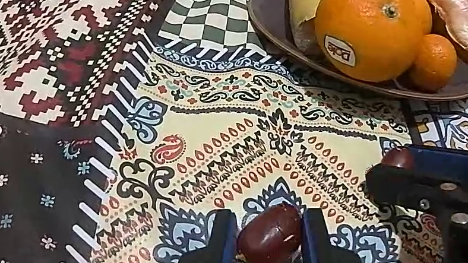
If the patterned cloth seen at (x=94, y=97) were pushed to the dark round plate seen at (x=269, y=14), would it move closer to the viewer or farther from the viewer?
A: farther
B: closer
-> A
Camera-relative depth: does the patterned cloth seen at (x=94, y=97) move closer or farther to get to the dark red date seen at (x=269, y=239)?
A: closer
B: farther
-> A
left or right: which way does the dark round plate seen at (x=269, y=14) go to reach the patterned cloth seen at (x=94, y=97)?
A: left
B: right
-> A
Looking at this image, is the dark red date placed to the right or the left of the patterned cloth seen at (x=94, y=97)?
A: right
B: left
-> A
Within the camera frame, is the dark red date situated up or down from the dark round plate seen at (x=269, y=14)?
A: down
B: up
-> A
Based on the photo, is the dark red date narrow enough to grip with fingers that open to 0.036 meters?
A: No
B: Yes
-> B
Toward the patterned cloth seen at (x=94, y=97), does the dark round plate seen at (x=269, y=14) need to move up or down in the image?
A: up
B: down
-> B
